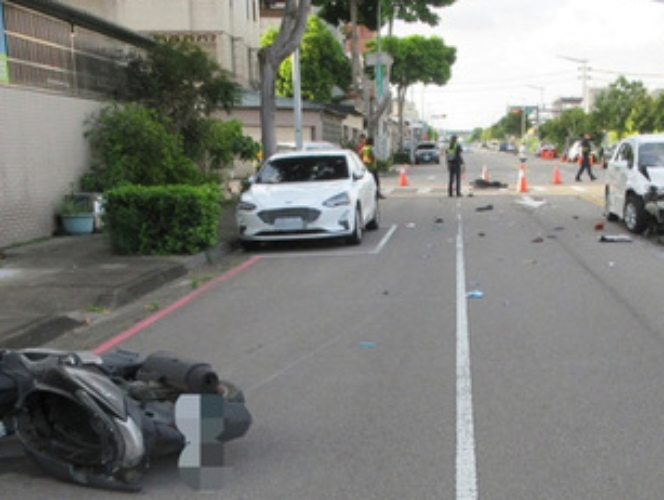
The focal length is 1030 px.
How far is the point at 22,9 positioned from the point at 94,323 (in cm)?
965

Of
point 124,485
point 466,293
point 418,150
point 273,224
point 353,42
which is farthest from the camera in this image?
point 418,150

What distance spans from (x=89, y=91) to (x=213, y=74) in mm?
4315

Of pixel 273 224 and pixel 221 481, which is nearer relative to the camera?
pixel 221 481

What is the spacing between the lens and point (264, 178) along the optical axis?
62.4 ft

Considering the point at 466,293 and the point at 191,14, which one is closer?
the point at 466,293

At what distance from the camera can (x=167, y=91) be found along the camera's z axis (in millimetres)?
24346

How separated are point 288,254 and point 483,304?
6502mm

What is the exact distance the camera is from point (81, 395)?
5417 millimetres

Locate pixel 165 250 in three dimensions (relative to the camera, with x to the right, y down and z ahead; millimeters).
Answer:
(-2479, 25, 15955)

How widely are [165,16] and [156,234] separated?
102ft

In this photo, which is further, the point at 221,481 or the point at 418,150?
the point at 418,150

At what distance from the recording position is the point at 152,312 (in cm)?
1154

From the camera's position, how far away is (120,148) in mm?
21039

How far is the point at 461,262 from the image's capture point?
1542cm

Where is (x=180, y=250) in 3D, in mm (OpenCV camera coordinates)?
(-2267, 24, 16034)

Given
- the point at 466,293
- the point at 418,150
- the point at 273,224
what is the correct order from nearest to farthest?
the point at 466,293 → the point at 273,224 → the point at 418,150

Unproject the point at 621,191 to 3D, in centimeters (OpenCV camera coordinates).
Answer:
(563, -115, 1970)

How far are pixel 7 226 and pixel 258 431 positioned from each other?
39.2 ft

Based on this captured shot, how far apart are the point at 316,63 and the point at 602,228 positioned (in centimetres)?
5191

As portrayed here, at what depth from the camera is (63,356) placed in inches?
240

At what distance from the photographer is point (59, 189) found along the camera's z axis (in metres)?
19.7

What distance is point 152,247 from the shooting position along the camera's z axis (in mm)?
15948
